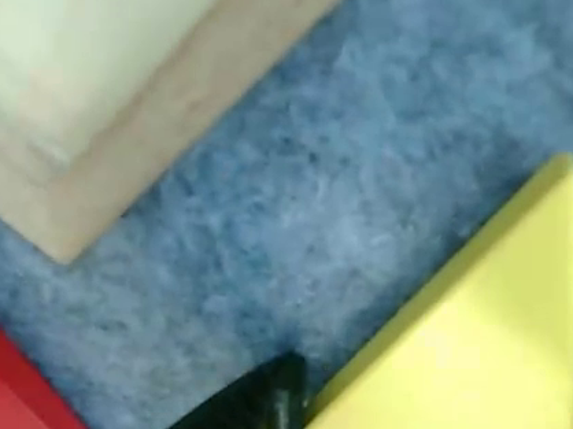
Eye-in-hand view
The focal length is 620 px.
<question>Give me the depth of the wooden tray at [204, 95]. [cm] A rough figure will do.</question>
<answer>8</answer>
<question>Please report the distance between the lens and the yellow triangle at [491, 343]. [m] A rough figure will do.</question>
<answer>0.09</answer>
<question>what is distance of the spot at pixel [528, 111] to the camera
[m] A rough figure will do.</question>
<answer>0.08</answer>
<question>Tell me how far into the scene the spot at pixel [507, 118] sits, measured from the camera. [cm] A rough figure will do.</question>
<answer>8</answer>
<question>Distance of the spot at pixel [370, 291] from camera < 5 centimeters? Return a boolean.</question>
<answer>false</answer>
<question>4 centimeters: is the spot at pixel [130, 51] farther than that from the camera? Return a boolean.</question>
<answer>true</answer>
